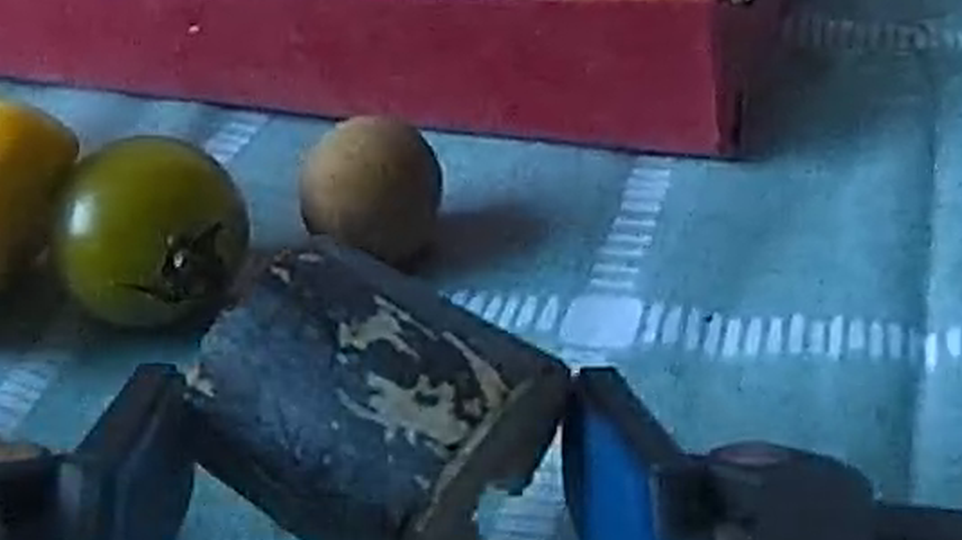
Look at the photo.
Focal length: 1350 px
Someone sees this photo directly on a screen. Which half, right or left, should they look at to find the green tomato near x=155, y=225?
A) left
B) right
A
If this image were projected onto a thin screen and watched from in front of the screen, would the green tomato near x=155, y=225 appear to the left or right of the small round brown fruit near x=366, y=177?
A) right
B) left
B
